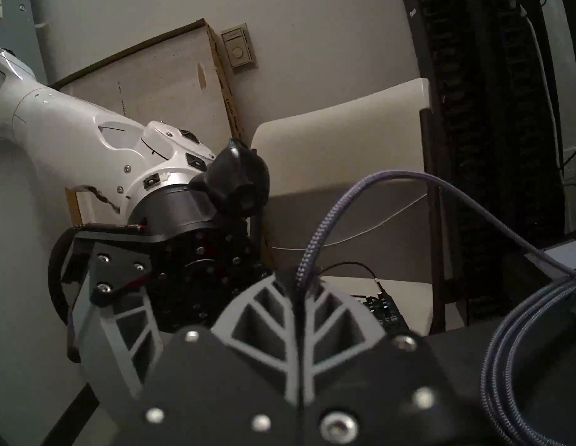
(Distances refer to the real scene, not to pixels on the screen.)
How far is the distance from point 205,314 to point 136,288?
0.224 feet

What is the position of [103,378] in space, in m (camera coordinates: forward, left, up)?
(0.100, 0.065, -0.056)

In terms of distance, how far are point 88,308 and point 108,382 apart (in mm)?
30

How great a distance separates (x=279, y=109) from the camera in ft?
3.11

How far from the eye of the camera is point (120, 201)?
0.824 ft

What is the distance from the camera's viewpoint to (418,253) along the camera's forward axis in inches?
42.39

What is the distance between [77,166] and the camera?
0.839 feet

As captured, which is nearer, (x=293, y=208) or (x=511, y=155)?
(x=511, y=155)

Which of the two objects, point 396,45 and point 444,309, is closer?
point 444,309

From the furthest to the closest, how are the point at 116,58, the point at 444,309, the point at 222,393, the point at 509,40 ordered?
the point at 116,58, the point at 509,40, the point at 444,309, the point at 222,393

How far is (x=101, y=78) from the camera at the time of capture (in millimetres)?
902

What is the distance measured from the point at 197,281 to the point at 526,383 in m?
0.21

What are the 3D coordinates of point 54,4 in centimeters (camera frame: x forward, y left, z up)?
(90.1, 89.6, 80.8)

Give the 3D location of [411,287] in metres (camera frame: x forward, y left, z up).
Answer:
(0.636, -0.261, -0.139)

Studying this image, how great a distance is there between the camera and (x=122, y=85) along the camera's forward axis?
0.90 metres

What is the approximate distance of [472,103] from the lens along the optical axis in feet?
2.56

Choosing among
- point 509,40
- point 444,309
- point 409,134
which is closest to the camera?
point 444,309

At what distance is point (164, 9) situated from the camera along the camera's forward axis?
87.8cm

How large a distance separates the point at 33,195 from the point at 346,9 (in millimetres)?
1304

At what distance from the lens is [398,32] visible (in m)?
0.83

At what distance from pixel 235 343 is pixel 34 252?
4.364ft

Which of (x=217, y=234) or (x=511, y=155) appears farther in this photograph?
(x=511, y=155)

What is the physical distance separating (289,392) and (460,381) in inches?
7.08
